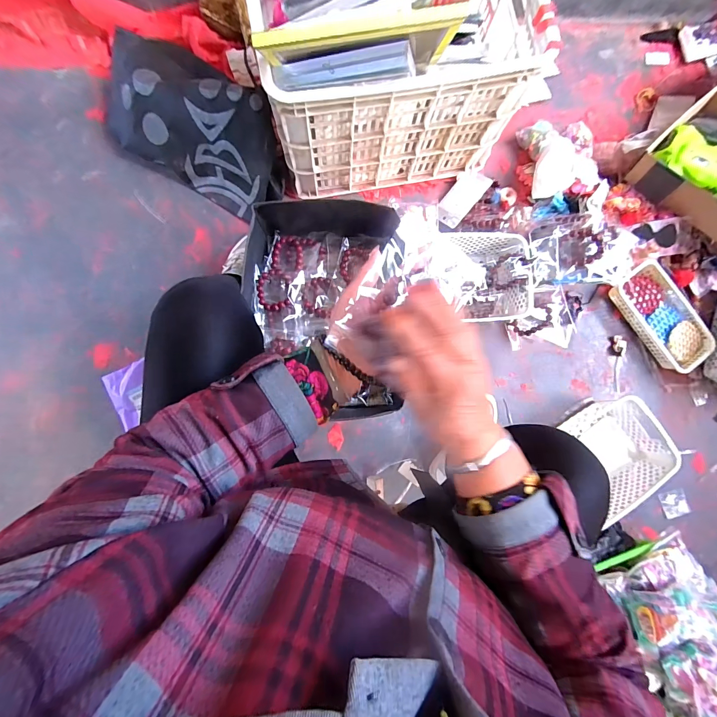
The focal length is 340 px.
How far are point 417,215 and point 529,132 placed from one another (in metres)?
0.363

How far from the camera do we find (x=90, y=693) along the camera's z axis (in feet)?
0.394

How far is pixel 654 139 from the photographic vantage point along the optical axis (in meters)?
0.796

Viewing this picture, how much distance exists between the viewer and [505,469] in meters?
0.293

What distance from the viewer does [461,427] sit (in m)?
0.273

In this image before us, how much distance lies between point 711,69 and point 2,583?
5.307 ft

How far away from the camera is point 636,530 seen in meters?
0.807

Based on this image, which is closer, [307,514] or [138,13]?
[307,514]

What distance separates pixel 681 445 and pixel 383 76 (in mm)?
1065

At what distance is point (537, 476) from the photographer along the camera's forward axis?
29.9 cm

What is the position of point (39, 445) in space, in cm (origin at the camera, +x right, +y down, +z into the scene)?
(-75.9, 20.7, 79.9)

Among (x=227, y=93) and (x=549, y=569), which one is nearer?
(x=549, y=569)

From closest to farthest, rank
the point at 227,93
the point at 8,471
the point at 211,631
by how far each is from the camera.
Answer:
the point at 211,631, the point at 227,93, the point at 8,471

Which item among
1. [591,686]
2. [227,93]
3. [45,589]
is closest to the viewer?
[45,589]

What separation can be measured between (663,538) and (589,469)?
1.950 feet

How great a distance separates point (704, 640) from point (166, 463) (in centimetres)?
97.4

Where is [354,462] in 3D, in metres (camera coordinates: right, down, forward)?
(-0.009, 0.245, 0.789)

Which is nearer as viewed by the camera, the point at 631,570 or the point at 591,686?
the point at 591,686

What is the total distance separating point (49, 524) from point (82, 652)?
87 mm

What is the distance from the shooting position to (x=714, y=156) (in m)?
0.777

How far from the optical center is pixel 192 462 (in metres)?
0.284

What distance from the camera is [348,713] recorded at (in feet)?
0.417

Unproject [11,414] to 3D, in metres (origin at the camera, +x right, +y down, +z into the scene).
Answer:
(-0.778, 0.126, 0.753)
